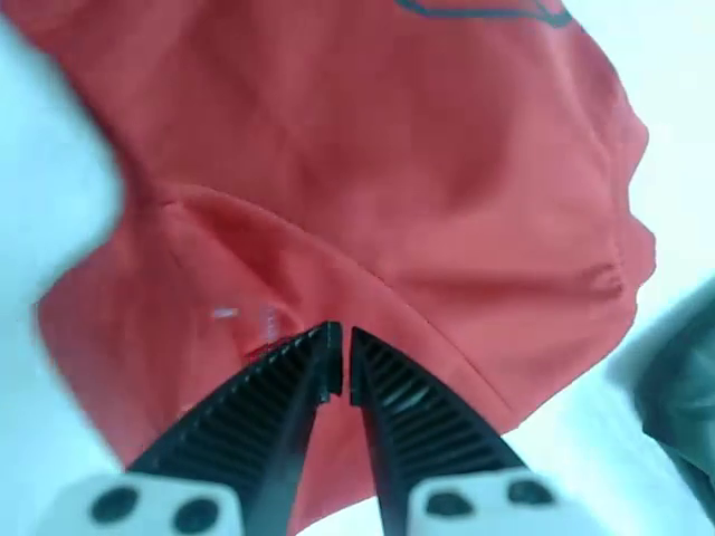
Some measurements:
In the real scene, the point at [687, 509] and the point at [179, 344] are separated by 21.0 cm, point to point.
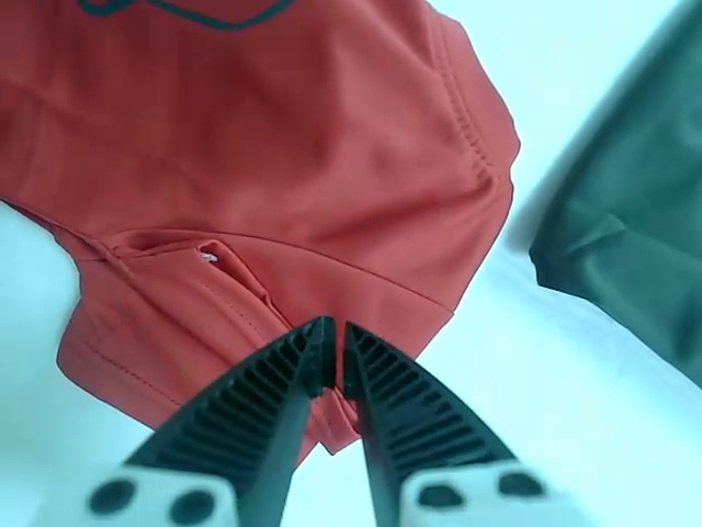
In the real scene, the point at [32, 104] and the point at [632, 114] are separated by 23.5 cm, point to point.
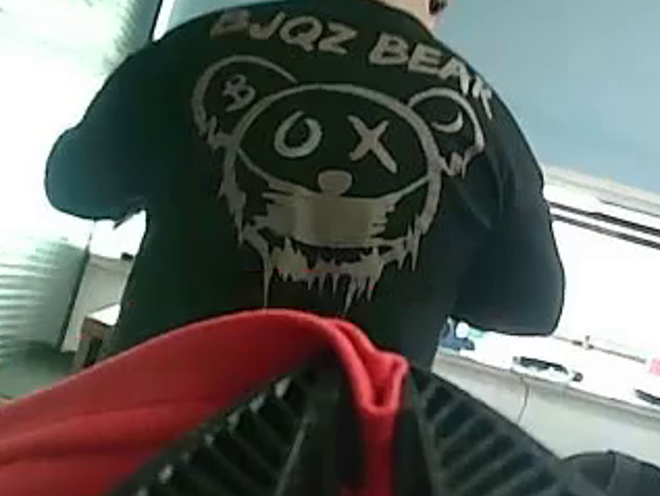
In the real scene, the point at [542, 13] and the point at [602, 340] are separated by 84.5 cm, point to point.
